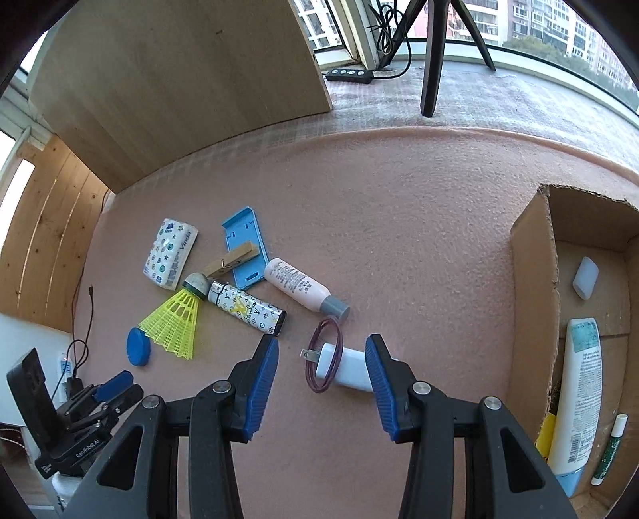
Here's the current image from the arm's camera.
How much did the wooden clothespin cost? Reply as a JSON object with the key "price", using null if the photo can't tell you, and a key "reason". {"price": null, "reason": "The photo does not show what the clothespin cost."}
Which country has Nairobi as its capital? Kenya
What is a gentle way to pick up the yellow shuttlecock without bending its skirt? Grip it by its rounded base
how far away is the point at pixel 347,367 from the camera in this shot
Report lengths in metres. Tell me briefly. Somewhere near 0.135 m.
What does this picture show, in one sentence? Black gripper jaws face a pinkish-brown surface scattered with small items such as a yellow shuttlecock, a clothespin and a white bottle, with an open cardboard box on the right and windows behind.
